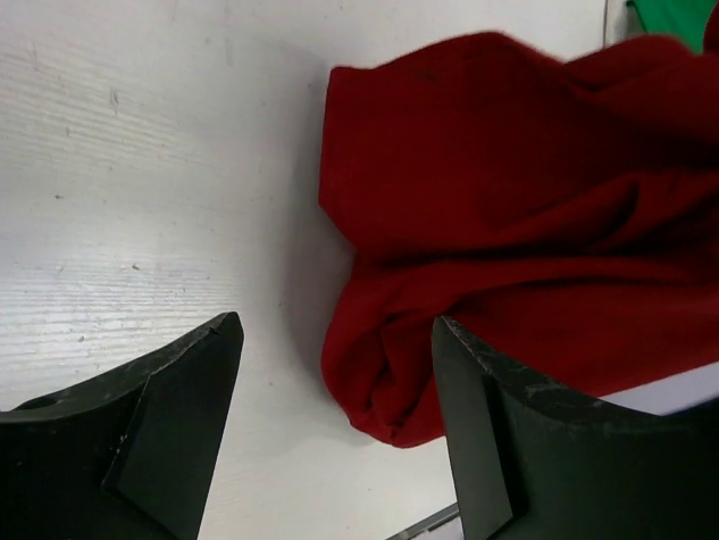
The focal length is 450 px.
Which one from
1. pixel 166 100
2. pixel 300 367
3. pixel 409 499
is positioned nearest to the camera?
pixel 166 100

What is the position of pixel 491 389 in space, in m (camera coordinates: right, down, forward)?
(0.026, 0.023, 0.087)

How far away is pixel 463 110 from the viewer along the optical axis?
8.56 inches

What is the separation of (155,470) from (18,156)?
0.168 m

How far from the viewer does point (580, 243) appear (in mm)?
214

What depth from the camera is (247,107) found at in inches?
9.79

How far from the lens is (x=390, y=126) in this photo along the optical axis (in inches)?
9.44

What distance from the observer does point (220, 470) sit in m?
0.289

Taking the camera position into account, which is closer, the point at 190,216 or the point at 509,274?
the point at 509,274

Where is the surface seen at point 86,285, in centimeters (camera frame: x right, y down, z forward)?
(-13.3, 0.8, 21.3)

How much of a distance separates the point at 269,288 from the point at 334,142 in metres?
0.100

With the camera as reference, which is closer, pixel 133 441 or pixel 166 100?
pixel 133 441

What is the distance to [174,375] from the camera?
9.6 cm

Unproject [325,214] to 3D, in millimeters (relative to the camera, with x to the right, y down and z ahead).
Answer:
(-23, -38, 303)

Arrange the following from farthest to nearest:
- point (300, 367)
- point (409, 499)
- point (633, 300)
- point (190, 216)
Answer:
point (409, 499), point (300, 367), point (190, 216), point (633, 300)

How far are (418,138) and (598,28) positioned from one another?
1.385 feet

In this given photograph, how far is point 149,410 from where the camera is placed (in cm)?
8.4

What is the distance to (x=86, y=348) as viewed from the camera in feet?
0.717

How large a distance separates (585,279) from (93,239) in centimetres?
23.5

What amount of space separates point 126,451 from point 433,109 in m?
0.203

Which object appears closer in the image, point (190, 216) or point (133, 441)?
point (133, 441)

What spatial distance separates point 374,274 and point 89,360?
0.160 metres

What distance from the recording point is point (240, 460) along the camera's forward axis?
0.299 meters
